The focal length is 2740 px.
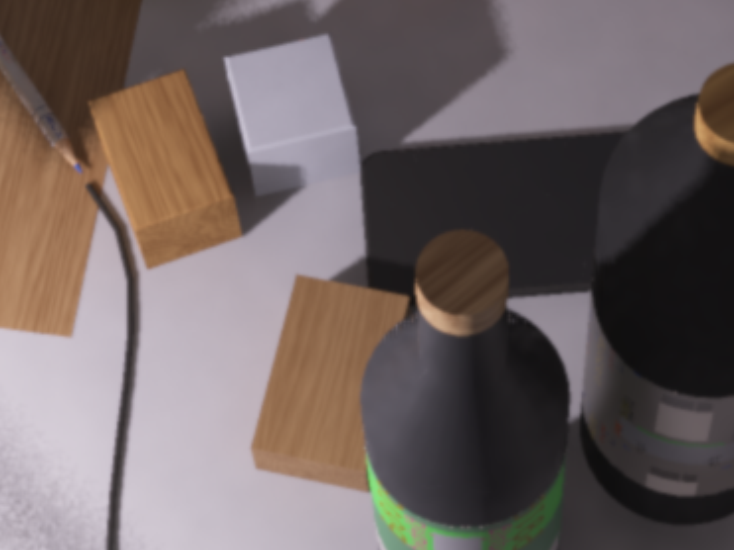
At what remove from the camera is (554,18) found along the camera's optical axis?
1.254 metres

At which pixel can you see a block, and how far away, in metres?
[293,113], 1.188 metres

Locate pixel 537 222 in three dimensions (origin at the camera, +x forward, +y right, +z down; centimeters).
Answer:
(120.6, 7.5, -2.3)

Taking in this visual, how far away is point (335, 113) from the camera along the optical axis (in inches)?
46.73

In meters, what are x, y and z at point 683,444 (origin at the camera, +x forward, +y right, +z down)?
(1.064, 0.123, 0.066)

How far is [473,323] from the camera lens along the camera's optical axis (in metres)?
0.882

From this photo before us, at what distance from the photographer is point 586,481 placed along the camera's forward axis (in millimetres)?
1167

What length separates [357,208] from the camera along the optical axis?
1.222 m

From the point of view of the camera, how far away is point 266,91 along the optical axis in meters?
1.192

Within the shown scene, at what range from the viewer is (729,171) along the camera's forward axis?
90.1cm

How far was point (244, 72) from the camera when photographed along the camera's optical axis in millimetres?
1197

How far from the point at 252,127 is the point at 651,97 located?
18.6 cm

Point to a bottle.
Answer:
[465, 446]
